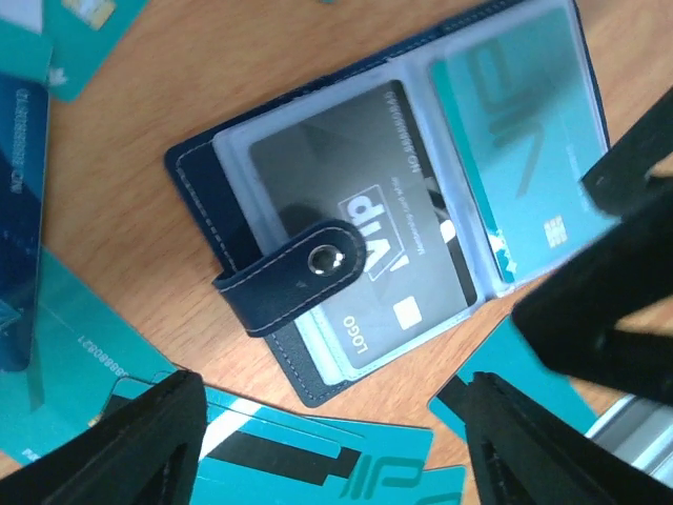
[request] A point further along the ray from the blue card at (24,100) past the dark grey card at (353,163) lies on which side of the dark grey card at (353,163), left or right?
[reply] Right
[request] If the camera image were accidentally flipped horizontally twice, which side of the gripper would the blue card at (24,100) be on, right or left?
[reply] Left
[request] To nest the dark grey card at (353,163) onto the teal card at (515,94), which horizontal direction must the dark grey card at (353,163) move as the camera sees it: right or left?
[reply] Right
[request] For the card holder at (204,184) to come early in a sideways sweep across the picture, which side should the sweep start on, right or left?
[reply] Left
